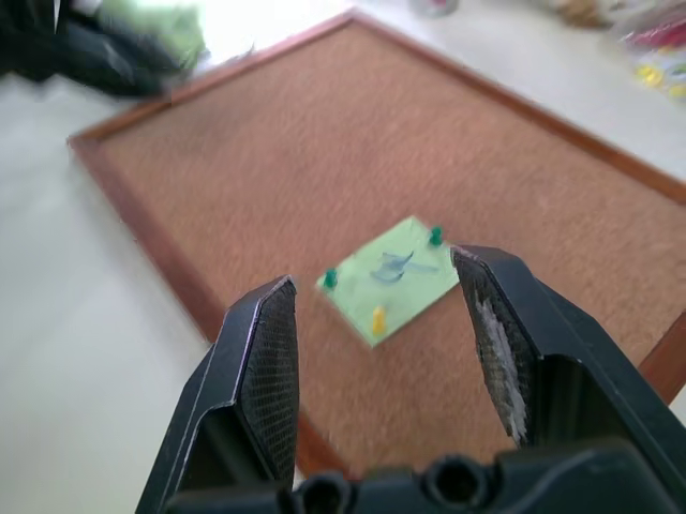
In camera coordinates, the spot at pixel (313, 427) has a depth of 7.9 inches.
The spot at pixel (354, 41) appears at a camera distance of 15.3 inches.
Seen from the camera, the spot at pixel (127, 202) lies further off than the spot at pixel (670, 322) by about 1.6 inches.
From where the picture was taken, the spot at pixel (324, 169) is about 11.6 inches away.
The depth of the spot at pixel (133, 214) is 10.6 inches.
